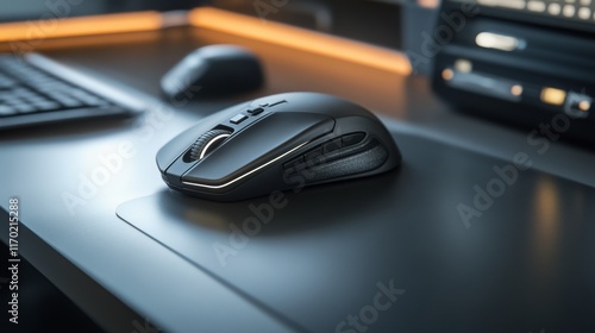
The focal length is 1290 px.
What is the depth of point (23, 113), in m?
0.853
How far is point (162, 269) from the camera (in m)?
0.645
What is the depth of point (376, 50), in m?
1.073
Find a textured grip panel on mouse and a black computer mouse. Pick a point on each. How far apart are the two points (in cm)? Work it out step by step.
Textured grip panel on mouse: at (344, 163), depth ≈ 74.5 cm
Black computer mouse: at (276, 148), depth ≈ 71.8 cm
Gap across the image ≈ 4.0 cm
Depth gap = 74.5 - 71.8 = 2.7 cm
Total distance = sqrt(gap across the image^2 + depth gap^2) = sqrt(4.0^2 + 2.7^2) = 4.8 cm
